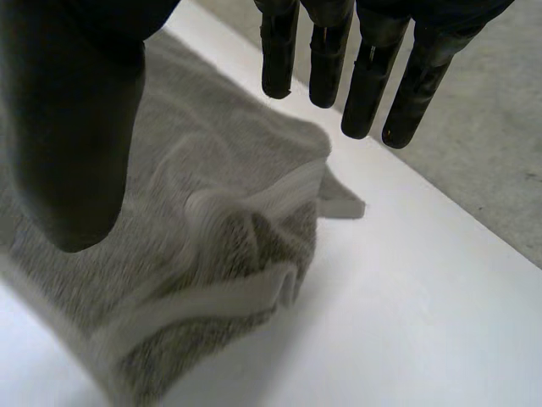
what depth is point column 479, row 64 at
Looks like 53.4 centimeters.

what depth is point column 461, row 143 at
Looks like 57.5 centimeters.

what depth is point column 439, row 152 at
Looks like 59.9 centimeters.

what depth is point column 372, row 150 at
Looks like 60.6 centimeters.

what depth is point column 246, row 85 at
Looks like 58.4 centimeters.

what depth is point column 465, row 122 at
Looks like 56.5 centimeters.

